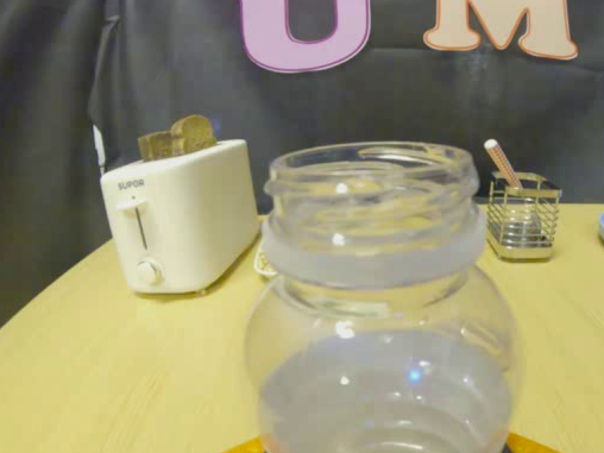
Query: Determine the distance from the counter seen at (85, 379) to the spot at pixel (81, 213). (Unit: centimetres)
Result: 56.6 centimetres
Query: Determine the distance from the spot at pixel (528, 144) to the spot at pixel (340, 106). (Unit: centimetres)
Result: 38.5 centimetres
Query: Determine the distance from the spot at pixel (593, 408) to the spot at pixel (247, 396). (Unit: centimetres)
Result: 23.7 centimetres
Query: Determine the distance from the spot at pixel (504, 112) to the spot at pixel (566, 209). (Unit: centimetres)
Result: 25.4 centimetres
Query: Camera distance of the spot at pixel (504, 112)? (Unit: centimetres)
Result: 66.8 centimetres
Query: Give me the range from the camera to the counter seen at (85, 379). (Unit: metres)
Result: 0.279 metres
